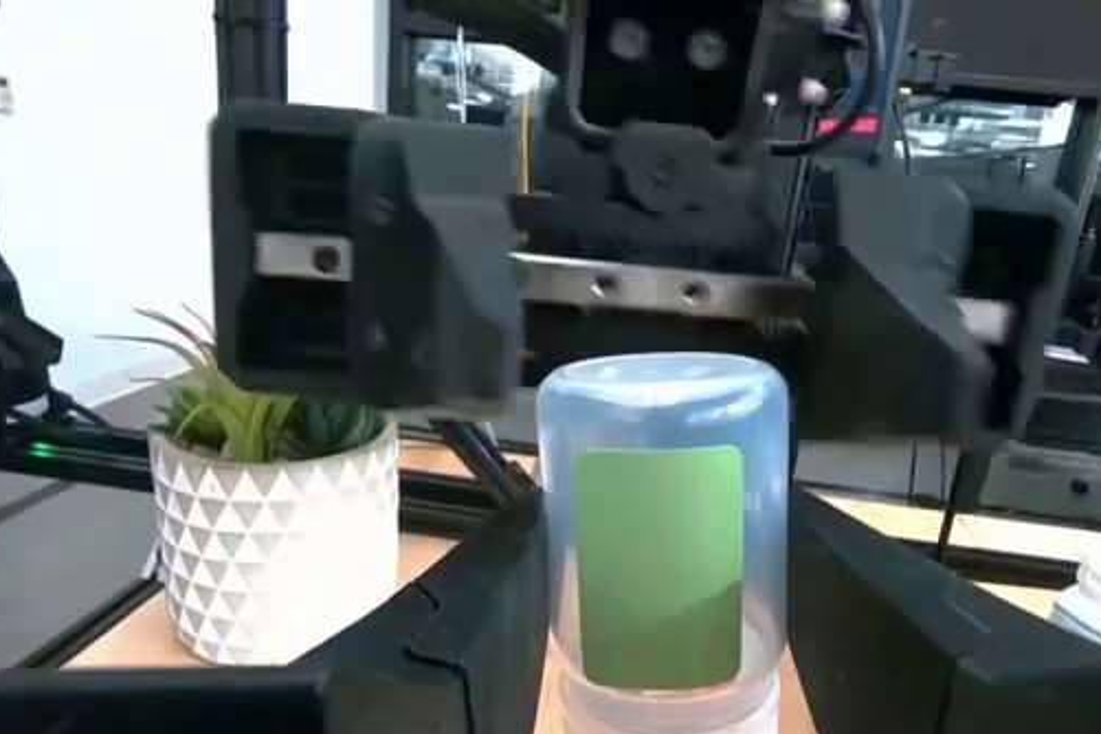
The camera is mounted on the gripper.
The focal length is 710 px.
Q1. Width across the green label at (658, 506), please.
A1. 2.1 centimetres

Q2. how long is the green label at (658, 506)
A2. About 3.1 centimetres, I think.

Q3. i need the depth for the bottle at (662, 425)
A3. The camera is 9.0 centimetres from the bottle at (662, 425).

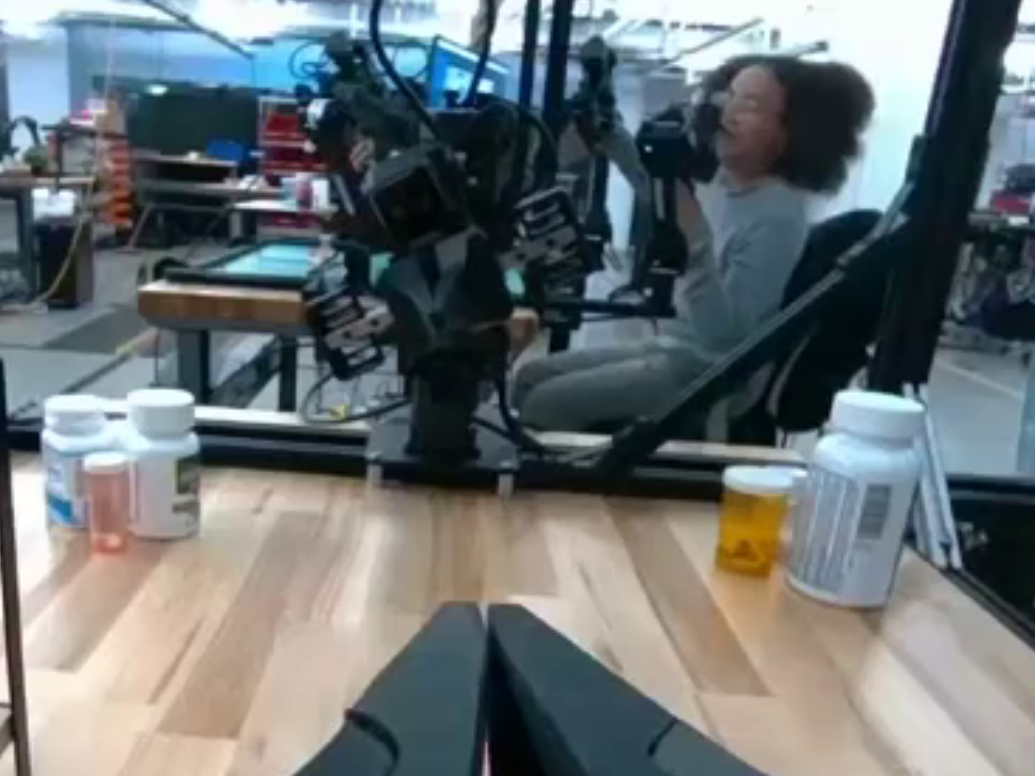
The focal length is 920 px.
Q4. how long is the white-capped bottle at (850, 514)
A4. About 13.8 centimetres, I think.

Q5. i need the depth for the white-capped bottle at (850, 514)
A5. The camera is 57.6 centimetres from the white-capped bottle at (850, 514).

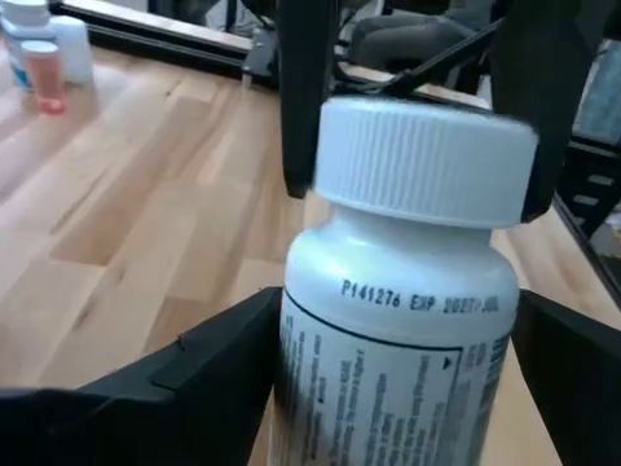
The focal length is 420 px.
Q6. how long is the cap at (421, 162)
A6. About 4.3 centimetres, I think.

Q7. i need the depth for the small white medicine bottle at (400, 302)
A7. The camera is 7.5 centimetres from the small white medicine bottle at (400, 302).

